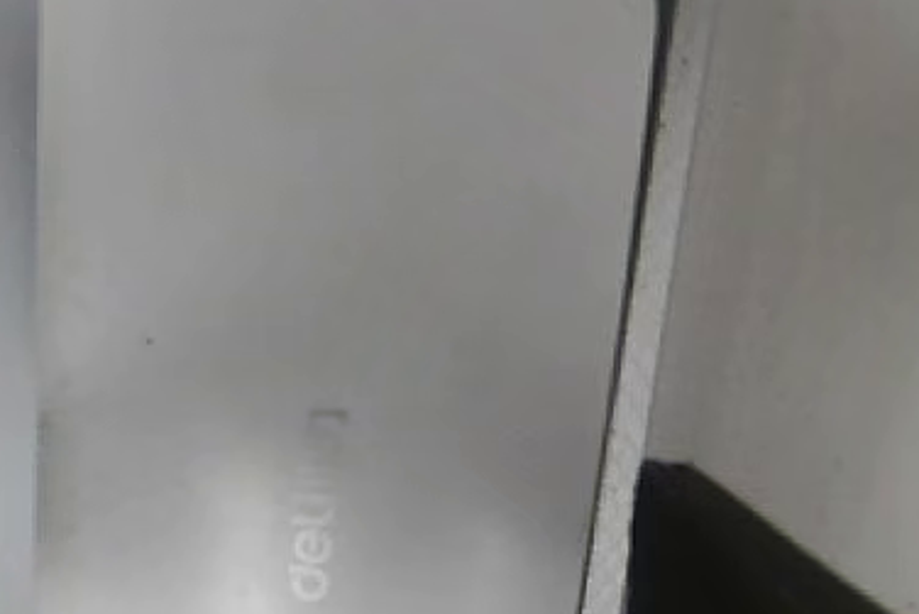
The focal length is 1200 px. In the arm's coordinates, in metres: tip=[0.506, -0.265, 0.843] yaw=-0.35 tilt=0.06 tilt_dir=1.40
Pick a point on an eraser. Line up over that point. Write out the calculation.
Eraser: at (340, 250)
Spot straight below the gripper: (296, 506)
Error right in the image ≈ 0.004 m
Error up in the image ≈ 0.028 m
Image right, in the arm's axes = (cos(yaw), sin(yaw)) = (cos(-0.35), sin(-0.35)) = (0.939, -0.343)
Image up, in the arm's axes = (-sin(yaw), cos(yaw)) = (0.343, 0.939)
Move = error right × image right + error up × image up = 0.004 × (0.939, -0.343) + 0.028 × (0.343, 0.939) = (0.013, 0.025) m
Goal = tip + move = (0.506, -0.265) + (0.013, 0.025) = (0.519, -0.240) m
Distance to move = √(0.013² + 0.025²) = 0.028 m
Lined up to begin with (within 0.02 m)? 0.028 ≥ 0.02, so no
